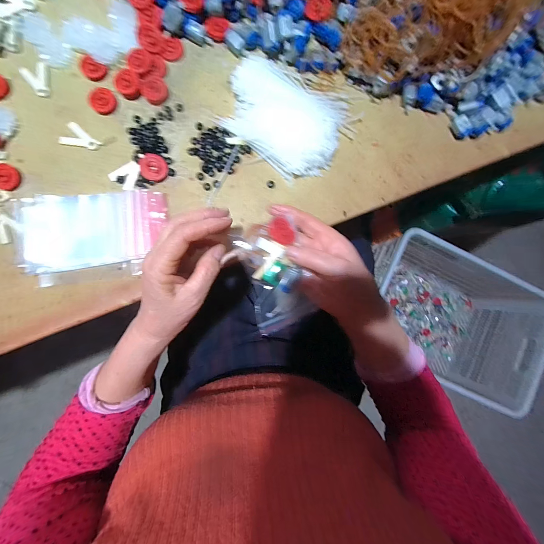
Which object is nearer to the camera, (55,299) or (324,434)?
(324,434)

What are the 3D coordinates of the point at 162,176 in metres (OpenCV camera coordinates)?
(-0.142, -0.124, 0.313)

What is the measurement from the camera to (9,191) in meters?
0.300

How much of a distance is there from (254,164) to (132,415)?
1.129 ft

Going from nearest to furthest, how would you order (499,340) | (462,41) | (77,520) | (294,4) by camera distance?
(77,520)
(462,41)
(294,4)
(499,340)

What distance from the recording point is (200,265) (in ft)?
0.783

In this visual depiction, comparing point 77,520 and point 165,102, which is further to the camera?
point 165,102

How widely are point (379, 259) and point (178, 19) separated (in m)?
0.813

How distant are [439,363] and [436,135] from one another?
40.94 inches

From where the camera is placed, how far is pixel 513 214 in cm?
90.5

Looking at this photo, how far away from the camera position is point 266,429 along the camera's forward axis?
241mm

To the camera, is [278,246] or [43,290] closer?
[278,246]

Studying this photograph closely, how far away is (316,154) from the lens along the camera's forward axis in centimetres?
31.3

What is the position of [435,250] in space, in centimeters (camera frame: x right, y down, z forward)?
(58.0, -7.5, 85.5)

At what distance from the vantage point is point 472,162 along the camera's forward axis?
1.102ft

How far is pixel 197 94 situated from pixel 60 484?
0.474m

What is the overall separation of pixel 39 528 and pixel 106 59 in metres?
0.495

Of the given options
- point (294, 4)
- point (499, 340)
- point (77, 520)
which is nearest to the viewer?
point (77, 520)

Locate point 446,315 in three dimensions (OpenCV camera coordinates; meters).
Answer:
(0.748, 0.185, 1.033)

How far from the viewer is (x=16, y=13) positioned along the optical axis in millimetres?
307

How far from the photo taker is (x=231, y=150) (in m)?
0.319

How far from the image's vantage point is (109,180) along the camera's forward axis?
31.0cm

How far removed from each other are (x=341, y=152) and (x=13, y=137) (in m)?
0.423
